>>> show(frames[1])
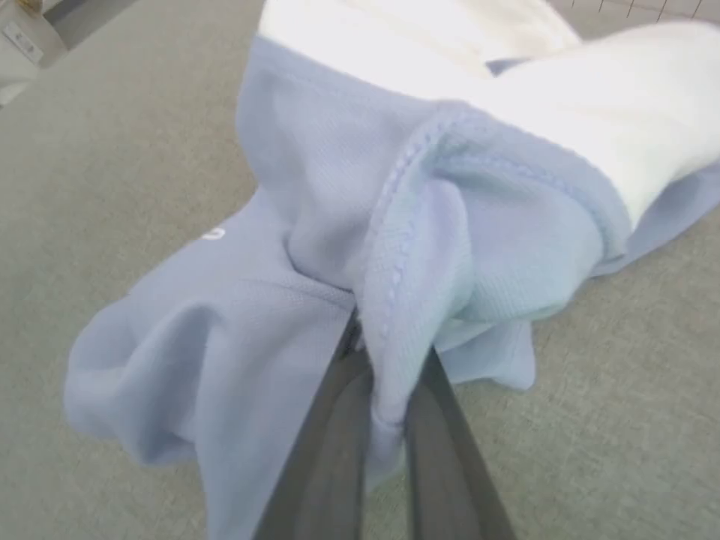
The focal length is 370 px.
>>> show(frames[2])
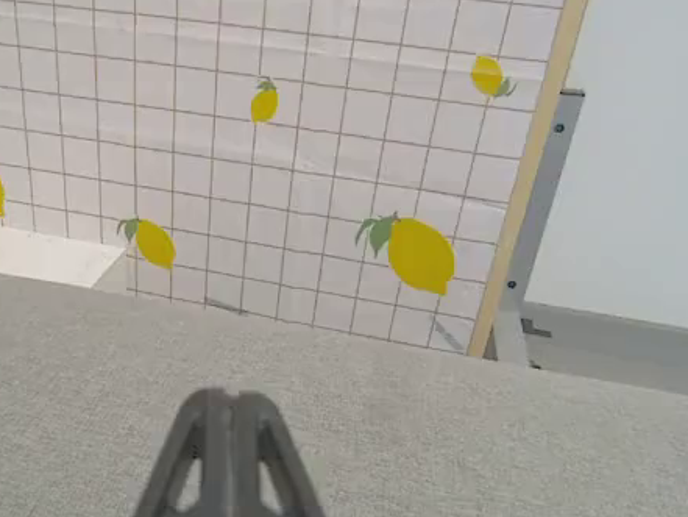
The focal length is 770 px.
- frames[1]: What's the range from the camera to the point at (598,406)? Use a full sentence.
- The point at (598,406) lies at roughly 13.4 centimeters from the camera.
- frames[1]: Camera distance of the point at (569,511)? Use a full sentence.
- From the lens, the point at (569,511) is about 12.2 centimeters away.
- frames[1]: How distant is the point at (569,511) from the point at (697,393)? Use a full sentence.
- Measured in 3D, the distance from the point at (697,393) to the point at (569,511) is 6.5 centimeters.
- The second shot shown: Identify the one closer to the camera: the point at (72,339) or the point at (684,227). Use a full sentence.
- In the depth comparison of the point at (72,339) and the point at (684,227), the closer one is the point at (72,339).
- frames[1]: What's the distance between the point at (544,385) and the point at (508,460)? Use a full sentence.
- In the real scene, the point at (544,385) and the point at (508,460) are separated by 3.1 centimeters, point to point.
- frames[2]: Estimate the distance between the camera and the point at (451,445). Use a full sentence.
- Looking through the camera, the point at (451,445) is about 37.2 centimeters away.
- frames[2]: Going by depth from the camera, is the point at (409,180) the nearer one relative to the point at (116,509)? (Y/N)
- N
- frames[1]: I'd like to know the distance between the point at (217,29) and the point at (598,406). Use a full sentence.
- The Euclidean distance from the point at (217,29) to the point at (598,406) measures 39.9 centimeters.
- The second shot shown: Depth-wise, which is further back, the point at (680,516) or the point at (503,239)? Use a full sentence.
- Comparing how far the point at (680,516) and the point at (503,239) are from the camera, the farther is the point at (503,239).
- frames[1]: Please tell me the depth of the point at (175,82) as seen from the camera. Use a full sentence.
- The point at (175,82) sits 29.8 centimeters from the camera.
